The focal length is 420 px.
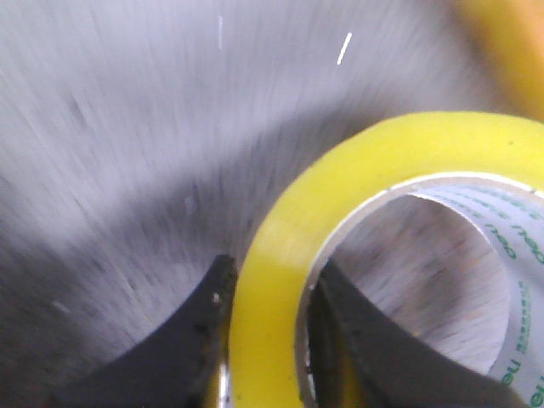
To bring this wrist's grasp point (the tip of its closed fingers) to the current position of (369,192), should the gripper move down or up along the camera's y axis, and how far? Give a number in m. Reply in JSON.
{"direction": "up", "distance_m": 0.032}

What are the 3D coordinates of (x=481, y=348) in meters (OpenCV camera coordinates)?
(0.092, 0.071, 0.186)

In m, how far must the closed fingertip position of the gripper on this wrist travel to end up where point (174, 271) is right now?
0.070

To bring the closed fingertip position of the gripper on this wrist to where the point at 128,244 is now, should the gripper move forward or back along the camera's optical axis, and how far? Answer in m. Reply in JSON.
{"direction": "forward", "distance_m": 0.056}

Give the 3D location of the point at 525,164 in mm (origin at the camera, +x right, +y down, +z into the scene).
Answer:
(56, -5, 94)

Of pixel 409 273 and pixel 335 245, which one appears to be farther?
pixel 409 273

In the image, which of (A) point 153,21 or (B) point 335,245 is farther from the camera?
(A) point 153,21

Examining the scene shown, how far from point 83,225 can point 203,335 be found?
11.8 centimetres

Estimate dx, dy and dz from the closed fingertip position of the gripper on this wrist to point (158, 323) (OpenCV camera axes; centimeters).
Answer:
(-4.5, 2.2, 5.3)

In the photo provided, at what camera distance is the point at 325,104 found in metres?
0.196

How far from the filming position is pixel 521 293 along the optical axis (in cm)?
14.0

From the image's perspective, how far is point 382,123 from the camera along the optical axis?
101 mm

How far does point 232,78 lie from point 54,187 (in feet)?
0.289

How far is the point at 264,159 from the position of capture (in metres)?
0.187

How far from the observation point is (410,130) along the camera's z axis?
9.7 cm

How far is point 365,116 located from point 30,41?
0.151 meters

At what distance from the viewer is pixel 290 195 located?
0.325ft

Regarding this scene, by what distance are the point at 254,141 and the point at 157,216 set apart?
2.09 inches

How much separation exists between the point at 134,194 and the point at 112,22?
0.078m

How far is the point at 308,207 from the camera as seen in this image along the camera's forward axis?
95mm

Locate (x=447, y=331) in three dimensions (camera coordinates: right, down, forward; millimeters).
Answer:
(77, 64, 186)

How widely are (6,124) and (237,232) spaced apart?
107mm

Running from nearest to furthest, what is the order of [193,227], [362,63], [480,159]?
1. [480,159]
2. [193,227]
3. [362,63]

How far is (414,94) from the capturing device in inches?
7.89

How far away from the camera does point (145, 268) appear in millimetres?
172

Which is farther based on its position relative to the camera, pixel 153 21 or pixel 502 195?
pixel 153 21

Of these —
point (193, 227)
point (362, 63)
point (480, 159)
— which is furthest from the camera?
point (362, 63)
